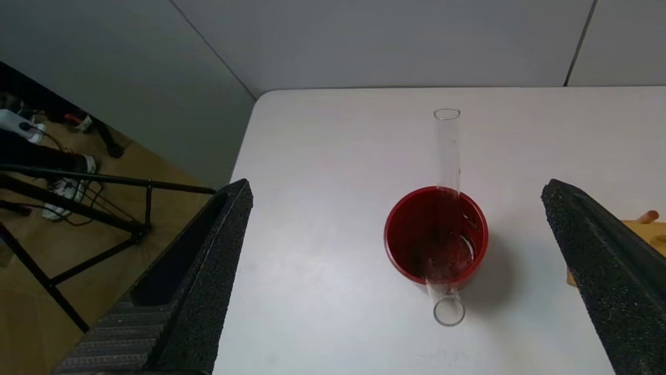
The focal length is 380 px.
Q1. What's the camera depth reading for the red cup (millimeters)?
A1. 348 mm

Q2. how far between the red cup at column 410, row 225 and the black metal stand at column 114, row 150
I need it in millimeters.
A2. 1813 mm

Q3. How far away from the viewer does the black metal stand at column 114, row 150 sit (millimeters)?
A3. 1689 mm

